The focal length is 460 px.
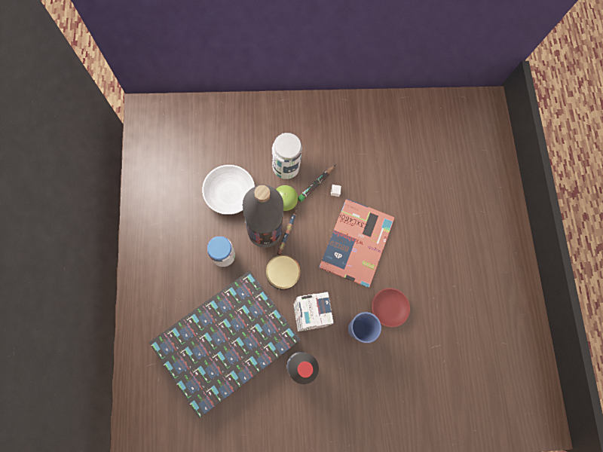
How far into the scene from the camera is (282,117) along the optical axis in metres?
1.288

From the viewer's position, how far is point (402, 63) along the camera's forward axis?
1.255 metres

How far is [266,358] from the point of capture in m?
1.071

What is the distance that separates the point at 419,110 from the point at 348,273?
0.520 metres

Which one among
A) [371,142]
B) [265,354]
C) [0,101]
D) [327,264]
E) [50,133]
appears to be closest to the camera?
[0,101]

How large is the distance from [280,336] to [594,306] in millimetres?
1681

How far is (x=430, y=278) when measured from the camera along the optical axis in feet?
3.926

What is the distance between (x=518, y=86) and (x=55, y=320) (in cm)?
129.2

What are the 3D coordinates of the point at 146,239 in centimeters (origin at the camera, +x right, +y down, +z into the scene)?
(-39.5, 3.4, 117.7)

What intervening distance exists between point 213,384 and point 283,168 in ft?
1.776

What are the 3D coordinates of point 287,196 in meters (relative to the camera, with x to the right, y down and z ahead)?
(-0.035, -0.075, 1.166)

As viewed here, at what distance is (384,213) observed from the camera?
122.3 centimetres

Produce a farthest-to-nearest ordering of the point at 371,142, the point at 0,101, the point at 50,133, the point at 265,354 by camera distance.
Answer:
the point at 371,142, the point at 265,354, the point at 50,133, the point at 0,101

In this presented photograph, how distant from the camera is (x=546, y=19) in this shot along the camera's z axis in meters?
1.114

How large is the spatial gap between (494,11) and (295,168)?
59.2cm

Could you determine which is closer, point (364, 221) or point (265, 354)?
point (265, 354)

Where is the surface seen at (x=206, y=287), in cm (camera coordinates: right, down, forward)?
(-23.9, 15.4, 115.5)

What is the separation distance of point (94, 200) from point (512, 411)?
117.2 centimetres

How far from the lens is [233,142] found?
1259 millimetres

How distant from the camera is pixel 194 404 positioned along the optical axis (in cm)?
103.6

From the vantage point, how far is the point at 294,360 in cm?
99.2

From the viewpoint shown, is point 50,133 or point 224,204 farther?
point 224,204
